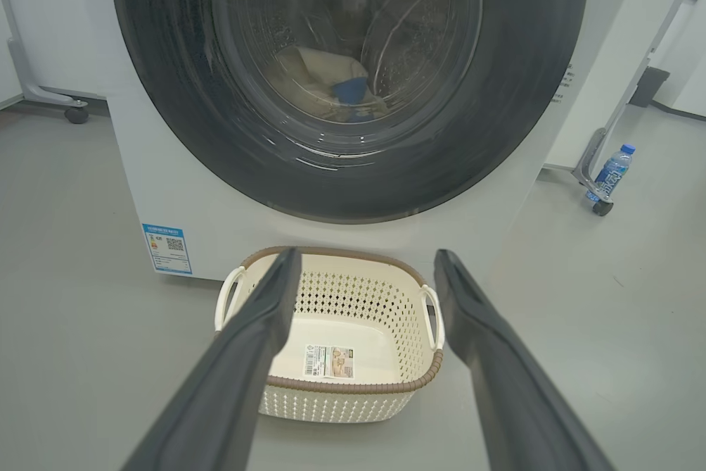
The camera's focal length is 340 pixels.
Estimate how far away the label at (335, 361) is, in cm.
53.4
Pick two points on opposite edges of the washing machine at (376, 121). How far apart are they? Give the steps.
Real size: about 58.4 cm
Endpoints: (112, 121), (562, 121)
Apparent size = 562 - 112 = 450 px
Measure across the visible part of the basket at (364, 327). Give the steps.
Real size: about 24.2 cm
Endpoints: (340, 422), (383, 256)
Apparent size = sqrt((383 - 340)^2 + (422 - 256)^2) = 171 px
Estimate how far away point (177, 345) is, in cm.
53.9
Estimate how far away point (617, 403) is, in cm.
57.1
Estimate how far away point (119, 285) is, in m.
0.61
